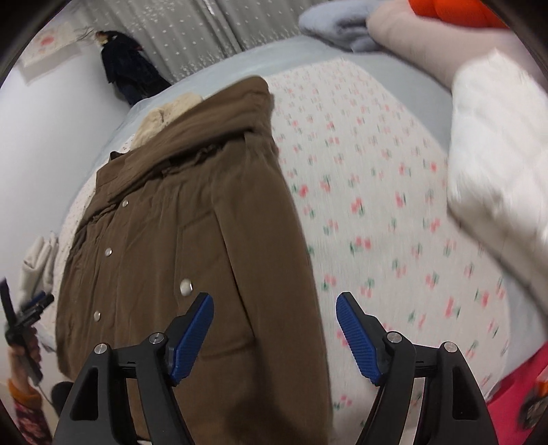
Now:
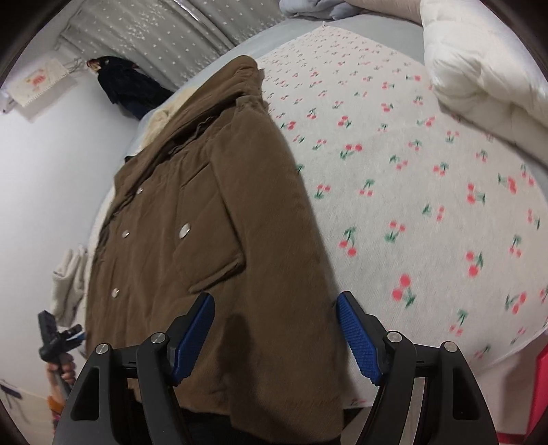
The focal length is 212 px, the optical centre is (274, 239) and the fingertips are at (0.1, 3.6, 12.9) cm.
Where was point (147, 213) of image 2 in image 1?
[135, 240]
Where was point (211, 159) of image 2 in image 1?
[215, 207]
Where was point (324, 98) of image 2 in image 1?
[339, 165]
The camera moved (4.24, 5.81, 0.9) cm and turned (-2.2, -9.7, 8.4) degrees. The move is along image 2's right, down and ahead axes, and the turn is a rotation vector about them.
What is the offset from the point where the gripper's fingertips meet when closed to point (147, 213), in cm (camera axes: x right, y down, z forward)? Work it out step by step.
Match in image 1: (135, 240)
Lens distortion: large, but it mostly cancels out here
With the camera's turn undone = (135, 240) rotated by (2.2, 9.7, -8.4) degrees = (182, 248)
Disparity in x = 182 - 147 = 35 px
Pixels from centre = 182 - 274 = -92 px
Depth = (focal length * move right - pixels from centre * move ahead) / disparity = (212 * 4.24 - (-92) * 0.9) / 35 = (898.88 - (-82.8)) / 35 = 981.68 / 35 = 28.0 cm
Right of the camera: about -19.6 cm
Down from the camera: about -4.0 cm
Offset = (right, down, depth) - fingertips = (-19.6, -4.0, 28.0) - (0.1, 3.6, 12.9) = (-19.7, -7.6, 15.1) cm
Is that point where the fingertips would close? no
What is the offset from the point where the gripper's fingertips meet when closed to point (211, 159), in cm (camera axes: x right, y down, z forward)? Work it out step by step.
Match in image 1: (215, 207)
Lens distortion: too large to triangulate
Depth: about 21.8 cm
Right of the camera: about -7.2 cm
Down from the camera: about -9.0 cm
Offset = (right, down, depth) - fingertips = (-7.2, -9.0, 21.8) - (0.1, 3.6, 12.9) = (-7.3, -12.6, 8.9) cm
Is that point where the fingertips would close? no
